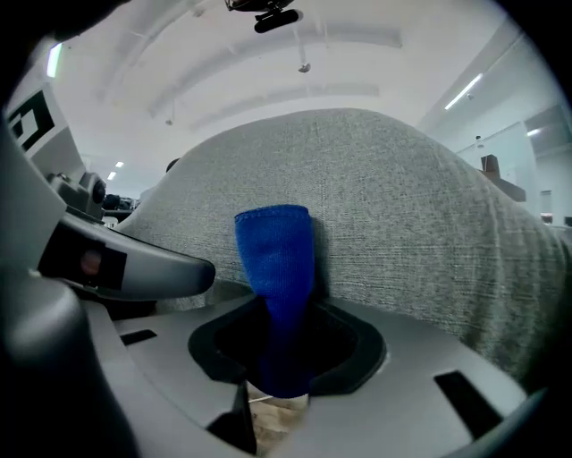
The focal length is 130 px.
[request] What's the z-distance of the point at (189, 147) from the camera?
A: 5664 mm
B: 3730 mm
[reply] B
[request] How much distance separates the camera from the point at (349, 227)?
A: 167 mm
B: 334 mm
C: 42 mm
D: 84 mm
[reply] D
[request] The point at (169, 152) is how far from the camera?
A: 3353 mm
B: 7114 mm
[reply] A
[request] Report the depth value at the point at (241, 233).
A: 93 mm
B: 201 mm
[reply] A
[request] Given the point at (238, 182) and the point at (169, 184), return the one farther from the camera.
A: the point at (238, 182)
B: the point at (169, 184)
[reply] B
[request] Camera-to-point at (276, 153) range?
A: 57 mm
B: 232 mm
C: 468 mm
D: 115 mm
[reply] D
